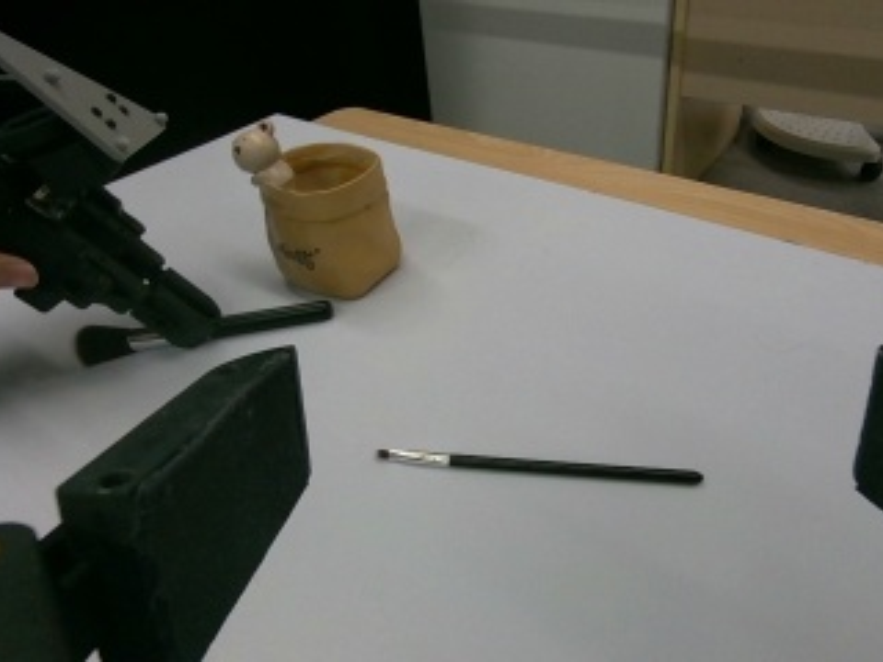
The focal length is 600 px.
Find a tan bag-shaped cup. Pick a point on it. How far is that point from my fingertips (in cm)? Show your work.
Where the fingertips would meet: pixel (573, 365), depth ~ 11.2 cm
Tan bag-shaped cup: pixel (335, 238), depth ~ 35.8 cm
Ahead = object depth - fingertip depth = 35.8 - 11.2 = 24.6 cm
Right of the fingertips ~ -12.3 cm
Down from the fingertips ~ -6.1 cm
Distance = sqrt(ahead**2 + right**2 + down**2) = sqrt(24.6**2 + (-12.3)**2 + (-6.1)**2) = 28.2 cm
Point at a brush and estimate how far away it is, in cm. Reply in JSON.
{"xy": [106, 343], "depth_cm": 35.1}
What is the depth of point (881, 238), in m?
0.439
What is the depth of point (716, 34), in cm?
135.2
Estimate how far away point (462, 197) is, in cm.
48.7
